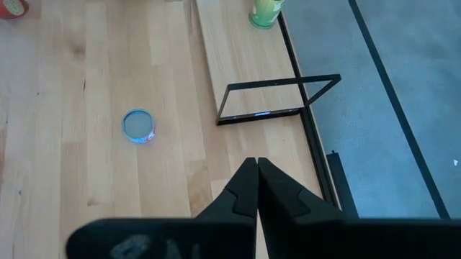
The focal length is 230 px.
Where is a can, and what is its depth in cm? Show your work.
Position in the image: (138, 121)
Edges: (138, 108), (138, 143)
Size in pixels = 143 - 108 = 35 px
Real size: about 7.4 cm
Distance = focal length * real size / size in pixels = 230 * 7.4 / 35 = 48.6 cm
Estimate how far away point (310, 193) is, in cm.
6.9
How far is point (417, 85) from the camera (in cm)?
179.6
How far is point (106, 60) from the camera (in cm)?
53.3
